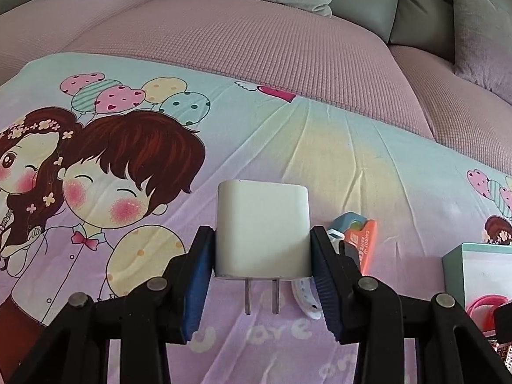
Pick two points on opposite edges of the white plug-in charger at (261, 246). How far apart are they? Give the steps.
Real size ≈ 3.8 cm
Opposite edges: (216, 246), (309, 246)
Apparent size = 309 − 216 = 93 px
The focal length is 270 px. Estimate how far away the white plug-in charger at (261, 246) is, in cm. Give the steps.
Depth = focal length × real size ÷ apparent size = 270 × 3.8 ÷ 93 = 11.0 cm
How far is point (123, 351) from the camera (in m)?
0.048
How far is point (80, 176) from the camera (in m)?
0.211
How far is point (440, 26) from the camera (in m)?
0.666
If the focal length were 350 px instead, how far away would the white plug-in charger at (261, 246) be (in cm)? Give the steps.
Depth = focal length × real size ÷ apparent size = 350 × 3.8 ÷ 93 = 14.3 cm
